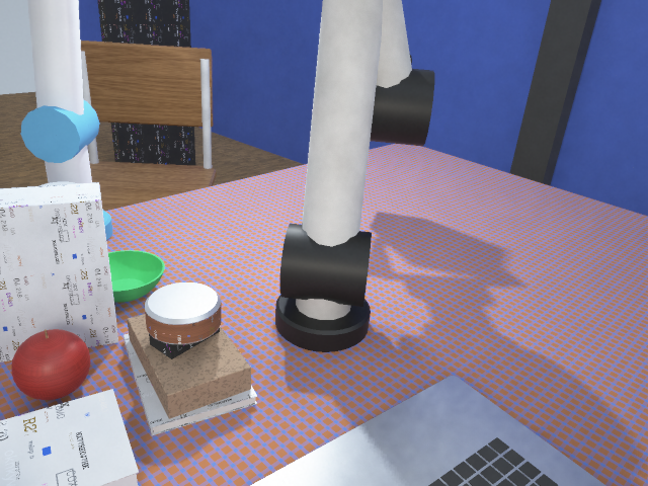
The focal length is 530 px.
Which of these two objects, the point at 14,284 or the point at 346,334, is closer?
the point at 14,284

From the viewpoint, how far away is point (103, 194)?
1.559m

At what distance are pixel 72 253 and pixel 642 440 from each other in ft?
2.267

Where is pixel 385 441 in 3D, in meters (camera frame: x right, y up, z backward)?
(0.065, -0.211, -0.560)

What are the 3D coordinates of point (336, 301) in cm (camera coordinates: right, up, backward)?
(1.7, -7.7, -69.7)

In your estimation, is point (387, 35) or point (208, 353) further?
point (387, 35)

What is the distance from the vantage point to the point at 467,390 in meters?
0.642

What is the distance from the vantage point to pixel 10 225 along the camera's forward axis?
0.579 meters

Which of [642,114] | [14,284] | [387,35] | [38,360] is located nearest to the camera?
[38,360]

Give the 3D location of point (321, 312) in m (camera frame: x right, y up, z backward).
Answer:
(-0.003, -0.093, -0.706)

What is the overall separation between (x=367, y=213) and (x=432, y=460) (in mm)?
664

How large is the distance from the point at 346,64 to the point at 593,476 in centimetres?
53.2

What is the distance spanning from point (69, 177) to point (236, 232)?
0.988 feet

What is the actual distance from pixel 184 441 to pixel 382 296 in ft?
1.291

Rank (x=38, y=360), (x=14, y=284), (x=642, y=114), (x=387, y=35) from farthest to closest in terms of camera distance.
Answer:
(x=642, y=114) → (x=387, y=35) → (x=14, y=284) → (x=38, y=360)

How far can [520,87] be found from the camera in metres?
2.369

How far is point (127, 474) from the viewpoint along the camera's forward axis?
0.475 meters

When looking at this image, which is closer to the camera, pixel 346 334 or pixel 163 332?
pixel 163 332

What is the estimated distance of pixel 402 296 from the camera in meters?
0.848

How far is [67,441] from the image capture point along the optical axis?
50.2cm

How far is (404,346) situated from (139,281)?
41.7 cm

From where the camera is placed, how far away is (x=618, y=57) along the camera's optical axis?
2.089 m

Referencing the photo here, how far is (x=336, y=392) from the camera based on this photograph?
640mm
